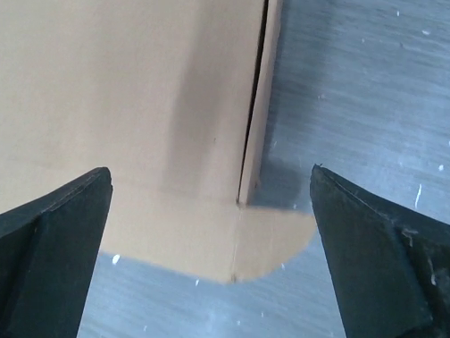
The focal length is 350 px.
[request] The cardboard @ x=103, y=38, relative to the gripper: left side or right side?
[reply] Left
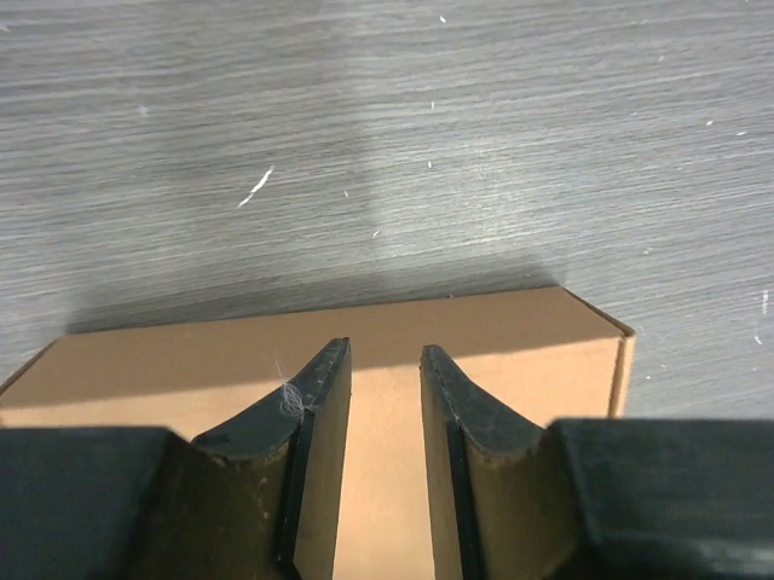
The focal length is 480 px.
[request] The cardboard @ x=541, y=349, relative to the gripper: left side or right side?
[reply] Right
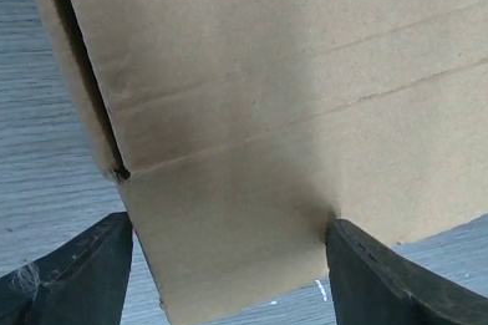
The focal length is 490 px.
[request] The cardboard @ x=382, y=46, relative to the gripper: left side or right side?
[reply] Right
